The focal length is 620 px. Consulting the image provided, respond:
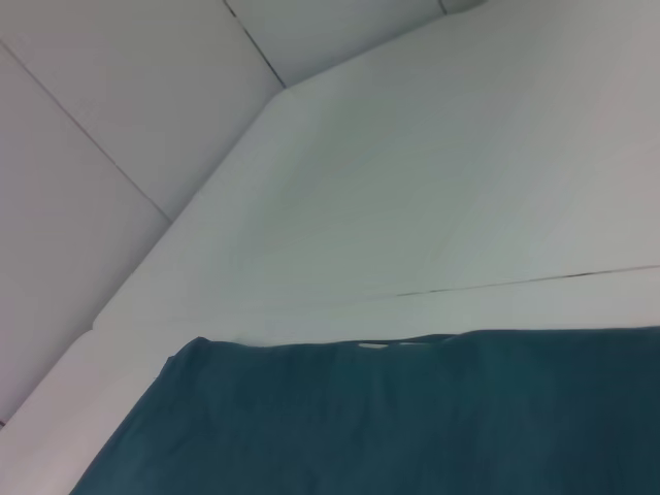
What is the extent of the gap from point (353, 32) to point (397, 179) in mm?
497

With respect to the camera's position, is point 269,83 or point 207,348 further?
point 269,83

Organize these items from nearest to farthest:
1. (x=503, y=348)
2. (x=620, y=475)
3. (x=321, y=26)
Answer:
(x=620, y=475) < (x=503, y=348) < (x=321, y=26)

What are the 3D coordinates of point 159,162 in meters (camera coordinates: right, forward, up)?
(-0.290, 1.031, 0.144)

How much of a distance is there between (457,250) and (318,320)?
0.137m

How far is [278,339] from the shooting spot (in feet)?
1.854

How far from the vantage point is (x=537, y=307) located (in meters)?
0.409

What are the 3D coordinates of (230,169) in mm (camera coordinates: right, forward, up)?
(-176, 1043, 134)

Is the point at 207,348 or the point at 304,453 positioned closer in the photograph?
the point at 304,453

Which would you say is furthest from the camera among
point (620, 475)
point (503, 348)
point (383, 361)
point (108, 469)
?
point (108, 469)

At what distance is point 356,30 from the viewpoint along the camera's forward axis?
105.5 centimetres

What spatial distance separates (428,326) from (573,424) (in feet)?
0.476

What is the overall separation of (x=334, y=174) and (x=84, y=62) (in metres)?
0.454

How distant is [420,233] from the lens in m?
0.557

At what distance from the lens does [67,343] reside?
0.899m

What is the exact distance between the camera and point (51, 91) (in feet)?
2.975

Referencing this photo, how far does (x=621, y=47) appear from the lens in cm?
58.9

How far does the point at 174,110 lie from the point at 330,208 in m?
0.481

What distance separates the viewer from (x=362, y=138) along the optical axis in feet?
2.623

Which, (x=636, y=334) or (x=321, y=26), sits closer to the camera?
(x=636, y=334)

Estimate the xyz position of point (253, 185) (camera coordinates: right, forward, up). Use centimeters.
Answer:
(-12.2, 92.1, 9.6)

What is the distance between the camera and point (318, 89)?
1081mm

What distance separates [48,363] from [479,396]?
0.700 m
